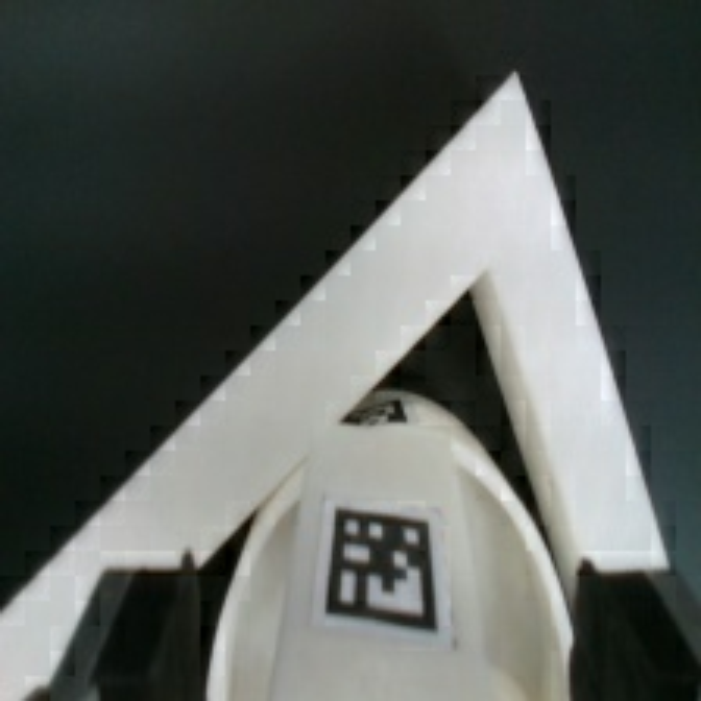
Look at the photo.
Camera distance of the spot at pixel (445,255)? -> 12.6cm
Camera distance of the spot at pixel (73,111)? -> 15.2cm
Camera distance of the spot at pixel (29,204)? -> 15.3cm
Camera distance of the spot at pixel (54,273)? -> 15.4cm
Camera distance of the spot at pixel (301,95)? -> 15.3cm
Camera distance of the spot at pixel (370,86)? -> 15.3cm
